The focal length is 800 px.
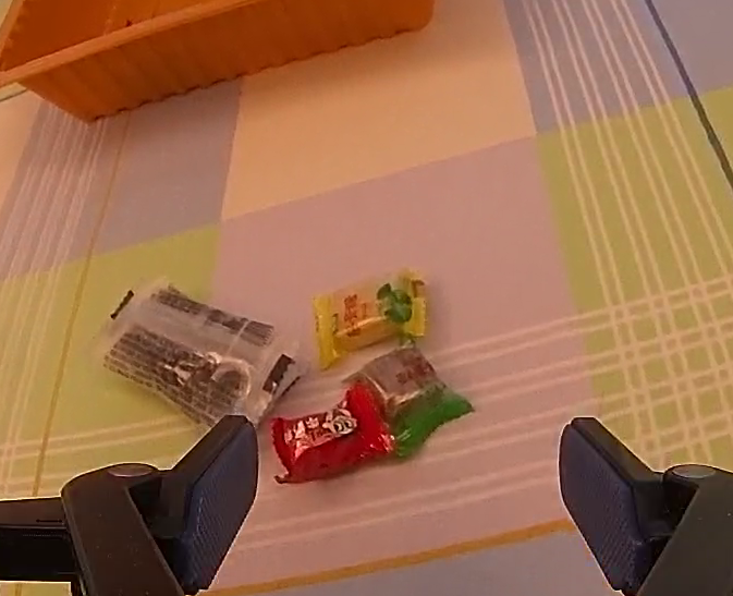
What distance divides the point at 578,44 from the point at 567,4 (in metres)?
0.035

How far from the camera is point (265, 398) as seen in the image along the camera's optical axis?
0.926 ft

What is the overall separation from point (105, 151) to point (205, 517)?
0.367 metres

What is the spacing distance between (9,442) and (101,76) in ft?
0.660

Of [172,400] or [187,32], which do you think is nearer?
[172,400]

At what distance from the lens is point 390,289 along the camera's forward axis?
29.4 centimetres

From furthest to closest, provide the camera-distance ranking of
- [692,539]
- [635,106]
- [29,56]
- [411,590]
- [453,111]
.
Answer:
[29,56]
[453,111]
[635,106]
[411,590]
[692,539]

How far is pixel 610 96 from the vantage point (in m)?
0.343

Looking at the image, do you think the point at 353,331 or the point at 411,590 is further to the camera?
the point at 353,331

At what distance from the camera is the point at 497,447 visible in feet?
0.859

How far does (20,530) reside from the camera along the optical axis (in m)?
0.086

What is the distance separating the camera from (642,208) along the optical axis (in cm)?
30.1

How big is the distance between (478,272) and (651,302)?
6.7 centimetres

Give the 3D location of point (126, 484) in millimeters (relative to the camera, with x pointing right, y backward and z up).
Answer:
(-29, -94, -23)

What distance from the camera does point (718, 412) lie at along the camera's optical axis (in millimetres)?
243

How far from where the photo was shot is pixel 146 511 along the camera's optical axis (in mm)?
94

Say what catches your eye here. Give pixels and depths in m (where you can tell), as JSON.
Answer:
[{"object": "clear dark-printed packet", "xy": [198, 351]}, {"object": "green-ended sweet", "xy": [416, 396], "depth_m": 0.266}, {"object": "yellow candy", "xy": [369, 319], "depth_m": 0.291}, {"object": "red packet", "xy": [330, 437], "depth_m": 0.262}]

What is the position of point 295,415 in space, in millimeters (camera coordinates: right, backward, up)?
(-25, -291, -42)
